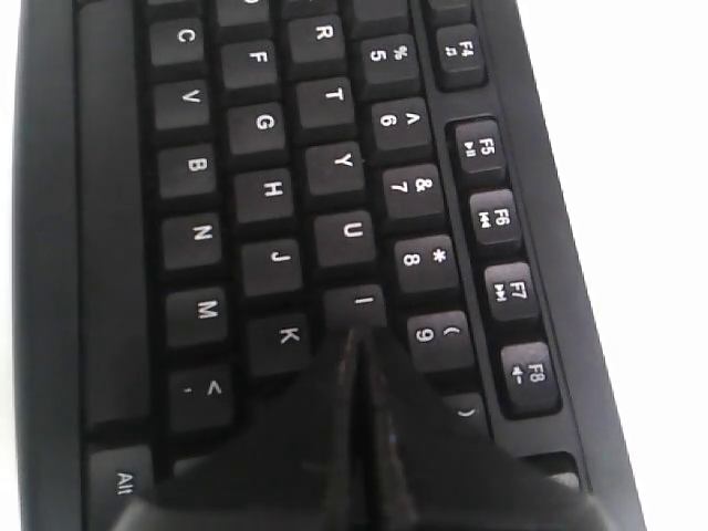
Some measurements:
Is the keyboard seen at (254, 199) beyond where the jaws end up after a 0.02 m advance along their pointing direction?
yep
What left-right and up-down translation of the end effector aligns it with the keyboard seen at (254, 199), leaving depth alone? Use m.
0.026 left; 0.036 up
